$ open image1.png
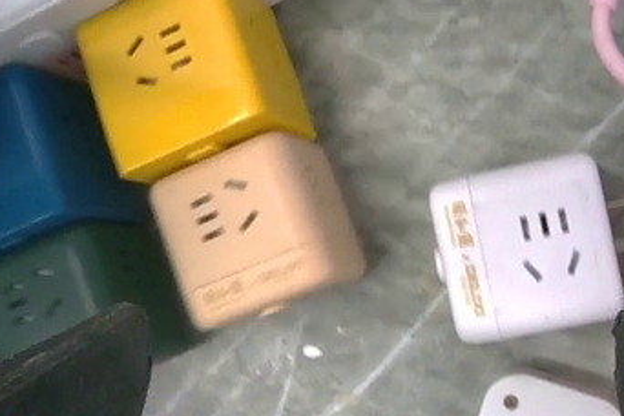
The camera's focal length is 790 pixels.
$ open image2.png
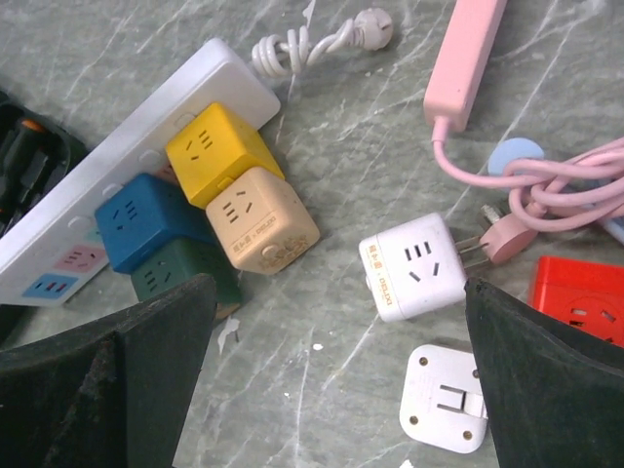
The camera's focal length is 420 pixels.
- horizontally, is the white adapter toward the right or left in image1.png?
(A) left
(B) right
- (B) right
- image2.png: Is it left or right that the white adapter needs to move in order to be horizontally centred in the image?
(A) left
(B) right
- (A) left
